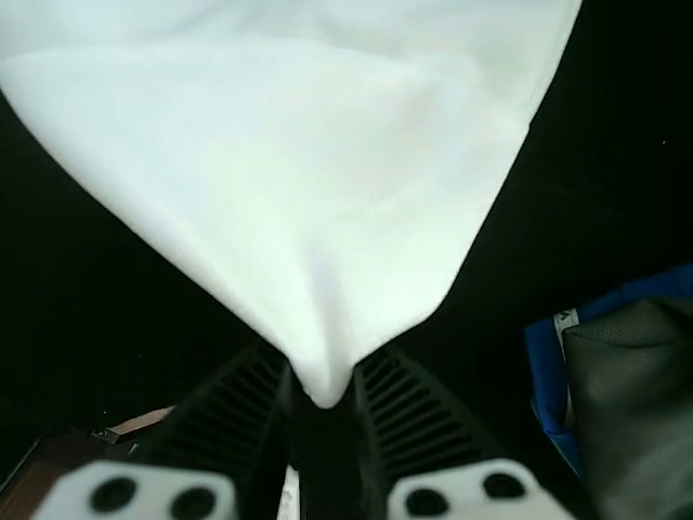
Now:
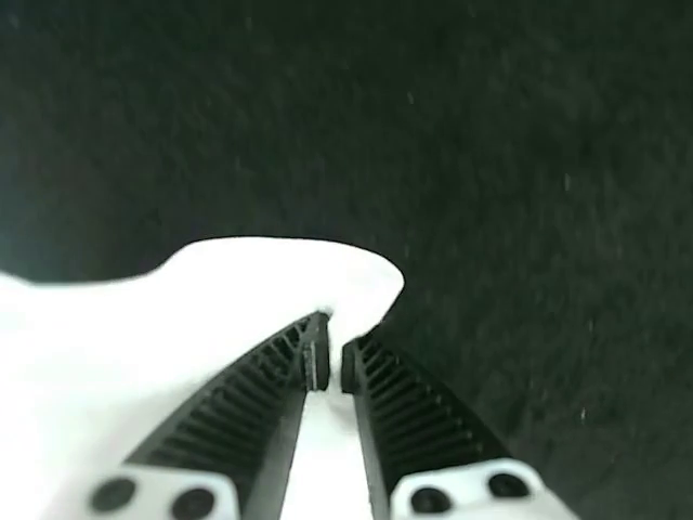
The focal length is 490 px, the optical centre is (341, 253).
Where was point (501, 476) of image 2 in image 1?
on the gripper
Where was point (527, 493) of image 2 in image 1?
on the gripper
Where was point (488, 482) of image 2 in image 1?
on the gripper
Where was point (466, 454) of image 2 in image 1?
on the gripper
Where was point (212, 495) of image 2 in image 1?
on the gripper
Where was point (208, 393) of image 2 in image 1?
on the gripper
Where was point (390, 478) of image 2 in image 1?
on the gripper
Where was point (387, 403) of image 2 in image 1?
on the gripper
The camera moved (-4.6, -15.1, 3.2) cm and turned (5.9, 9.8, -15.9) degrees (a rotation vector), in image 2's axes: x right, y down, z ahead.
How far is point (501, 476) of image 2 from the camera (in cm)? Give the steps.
Same point in image 1: it moves with the camera, so can't triangulate
Depth ≈ 7.7 cm
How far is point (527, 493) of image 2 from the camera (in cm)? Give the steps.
Same point in image 1: it moves with the camera, so can't triangulate
Depth ≈ 7.4 cm
